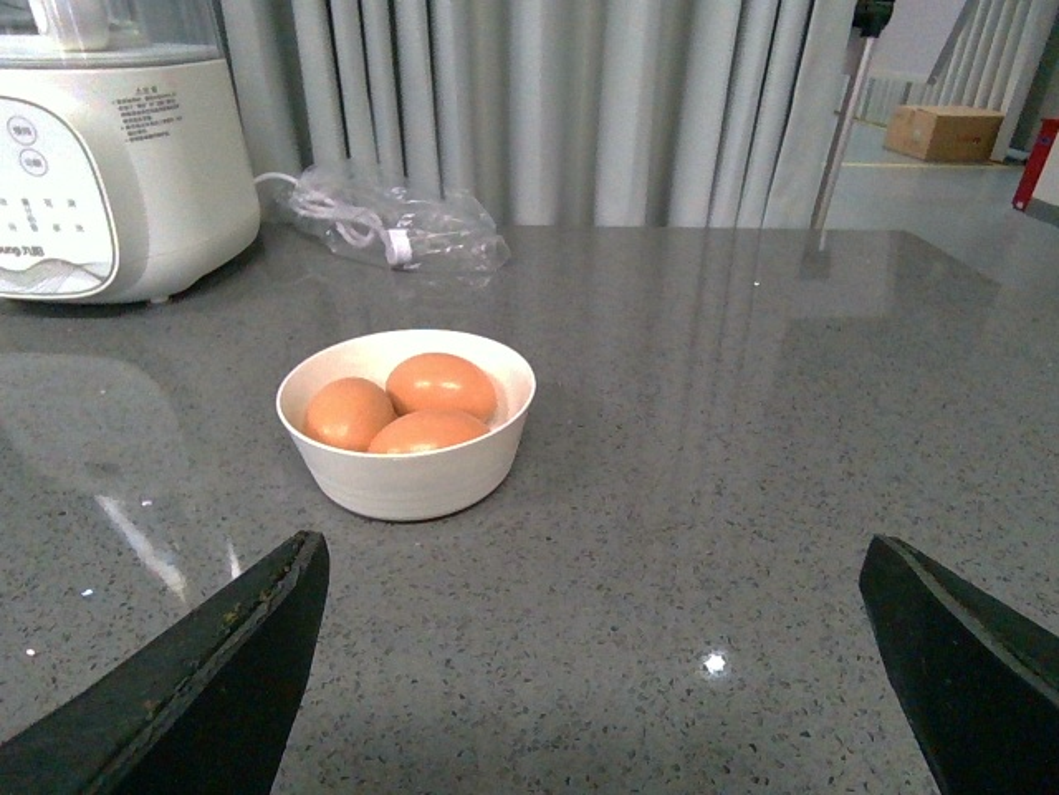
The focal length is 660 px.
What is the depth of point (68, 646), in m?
0.237
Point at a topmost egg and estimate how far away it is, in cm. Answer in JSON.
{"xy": [442, 383], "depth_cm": 33.1}
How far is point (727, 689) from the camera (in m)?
0.224
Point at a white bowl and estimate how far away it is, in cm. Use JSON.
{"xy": [407, 477], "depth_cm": 26.9}
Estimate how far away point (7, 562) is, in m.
0.274
